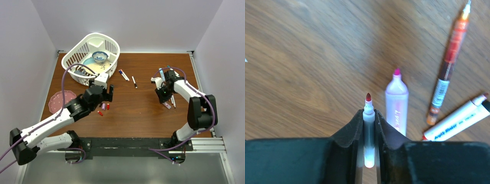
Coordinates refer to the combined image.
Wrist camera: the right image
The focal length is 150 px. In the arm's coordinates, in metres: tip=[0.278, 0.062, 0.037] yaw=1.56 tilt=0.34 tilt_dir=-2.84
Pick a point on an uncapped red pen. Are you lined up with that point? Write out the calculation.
Uncapped red pen: at (368, 104)
Spot straight below the gripper: (369, 112)
Error right in the picture: about 0.002 m
Error up in the picture: about 0.027 m
Picture right, in the arm's axes = (cos(yaw), sin(yaw)) = (cos(1.56), sin(1.56)) = (0.011, 1.000)
Picture up, in the arm's axes = (-sin(yaw), cos(yaw)) = (-1.000, 0.011)
Move = error right * picture right + error up * picture up = 0.002 * (0.011, 1.000) + 0.027 * (-1.000, 0.011) = (-0.027, 0.002) m
Goal = tip + move = (0.278, 0.062) + (-0.027, 0.002) = (0.251, 0.064) m
Distance to move = sqrt((-0.027)^2 + 0.002^2) = 0.027 m
Lined up (within 0.02 m)? 0.027 >= 0.02, so no
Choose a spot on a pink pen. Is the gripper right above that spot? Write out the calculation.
Pink pen: at (396, 103)
Spot straight below the gripper: (369, 112)
Error right in the picture: about 0.027 m
Error up in the picture: about 0.002 m
Picture right, in the arm's axes = (cos(yaw), sin(yaw)) = (cos(1.56), sin(1.56)) = (0.011, 1.000)
Picture up, in the arm's axes = (-sin(yaw), cos(yaw)) = (-1.000, 0.011)
Move = error right * picture right + error up * picture up = 0.027 * (0.011, 1.000) + 0.002 * (-1.000, 0.011) = (-0.002, 0.027) m
Goal = tip + move = (0.278, 0.062) + (-0.002, 0.027) = (0.276, 0.089) m
Distance to move = sqrt((-0.002)^2 + 0.027^2) = 0.027 m
Lined up (within 0.02 m)? 0.027 >= 0.02, so no
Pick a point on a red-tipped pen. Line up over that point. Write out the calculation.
Red-tipped pen: at (368, 115)
Spot straight below the gripper: (369, 112)
Error right in the picture: about 0.003 m
Error up in the picture: about 0.019 m
Picture right, in the arm's axes = (cos(yaw), sin(yaw)) = (cos(1.56), sin(1.56)) = (0.011, 1.000)
Picture up, in the arm's axes = (-sin(yaw), cos(yaw)) = (-1.000, 0.011)
Move = error right * picture right + error up * picture up = 0.003 * (0.011, 1.000) + 0.019 * (-1.000, 0.011) = (-0.019, 0.003) m
Goal = tip + move = (0.278, 0.062) + (-0.019, 0.003) = (0.259, 0.065) m
Distance to move = sqrt((-0.019)^2 + 0.003^2) = 0.019 m
Lined up before the move (within 0.02 m)? 0.019 < 0.02, so yes
